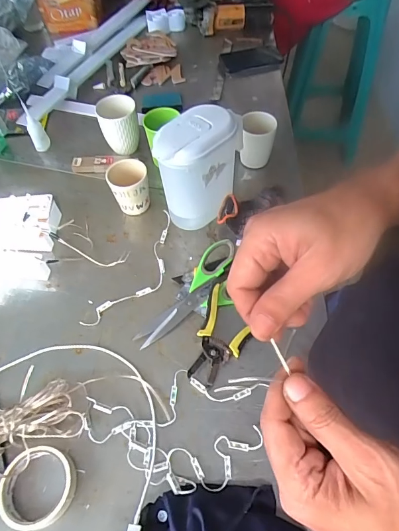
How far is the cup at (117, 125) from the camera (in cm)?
80.1
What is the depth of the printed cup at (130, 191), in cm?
70.4
